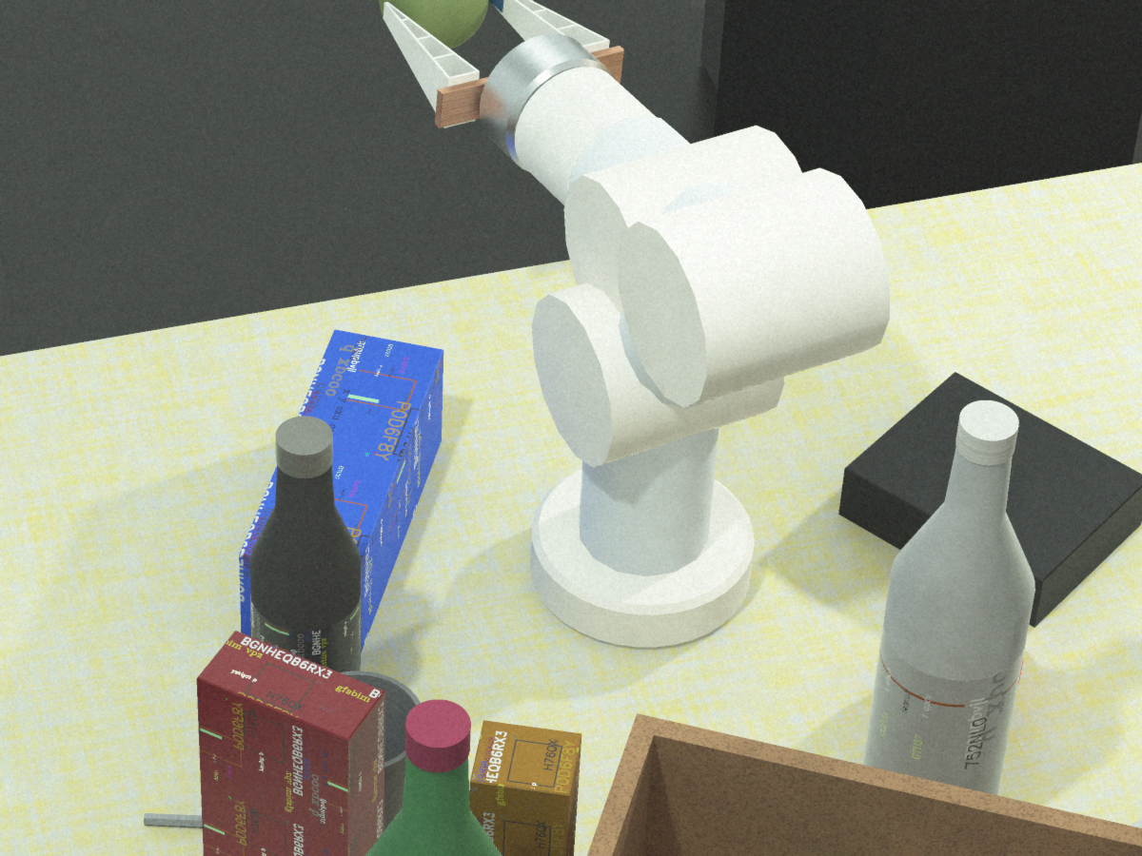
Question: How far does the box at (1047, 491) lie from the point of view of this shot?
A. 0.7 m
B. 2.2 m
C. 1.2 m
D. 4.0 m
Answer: B. 2.2 m

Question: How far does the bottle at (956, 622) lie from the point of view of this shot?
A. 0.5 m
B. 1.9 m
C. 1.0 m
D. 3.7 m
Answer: B. 1.9 m

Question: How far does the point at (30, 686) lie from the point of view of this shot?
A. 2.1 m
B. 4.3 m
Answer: A. 2.1 m

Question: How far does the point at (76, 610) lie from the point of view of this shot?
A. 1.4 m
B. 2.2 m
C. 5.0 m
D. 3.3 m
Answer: B. 2.2 m

